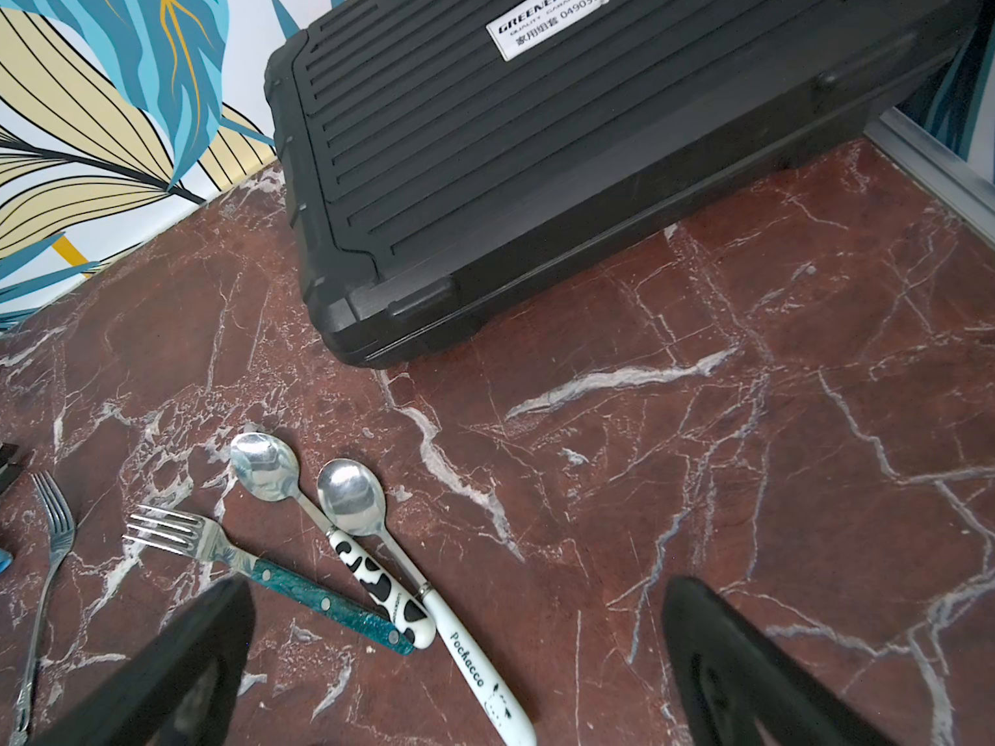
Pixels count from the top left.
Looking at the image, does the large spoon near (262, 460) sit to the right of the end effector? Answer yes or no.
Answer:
No
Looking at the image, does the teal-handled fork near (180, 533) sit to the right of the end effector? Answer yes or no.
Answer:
No
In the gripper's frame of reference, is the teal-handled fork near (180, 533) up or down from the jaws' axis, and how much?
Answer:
Down by 16.5 cm
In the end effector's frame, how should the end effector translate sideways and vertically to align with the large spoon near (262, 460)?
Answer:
Left by 12.7 cm / down by 10.1 cm
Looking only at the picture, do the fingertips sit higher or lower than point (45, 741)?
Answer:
Higher
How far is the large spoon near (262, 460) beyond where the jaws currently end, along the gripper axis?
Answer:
16.3 cm
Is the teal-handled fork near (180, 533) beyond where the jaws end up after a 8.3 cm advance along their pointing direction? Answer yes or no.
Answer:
Yes
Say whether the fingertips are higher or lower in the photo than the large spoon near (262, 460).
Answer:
Lower
